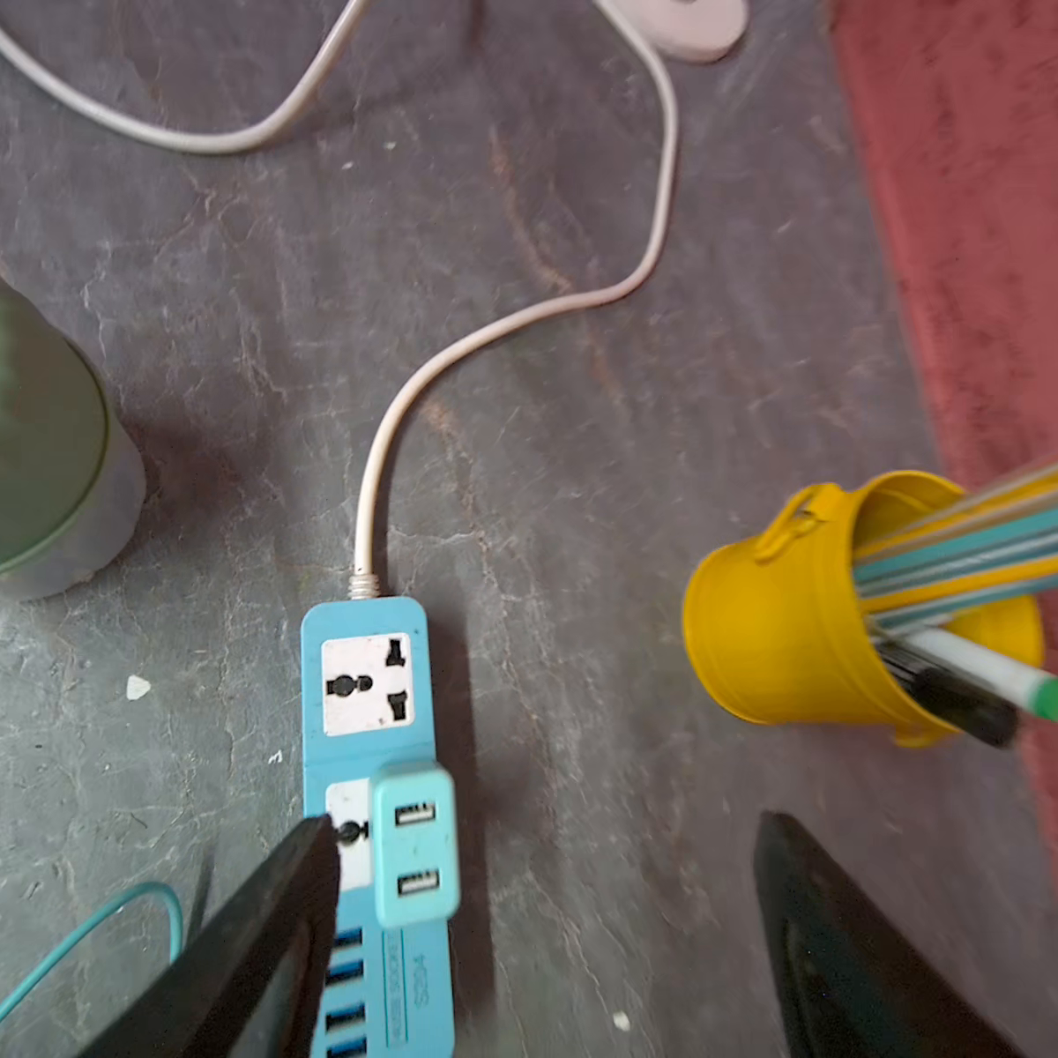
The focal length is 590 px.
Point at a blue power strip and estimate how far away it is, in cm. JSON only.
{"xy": [360, 641], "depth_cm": 23.6}
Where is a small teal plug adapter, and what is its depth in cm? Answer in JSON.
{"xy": [413, 795], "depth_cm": 18.6}
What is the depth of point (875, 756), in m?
0.331
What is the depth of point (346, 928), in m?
0.210
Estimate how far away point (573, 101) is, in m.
0.394
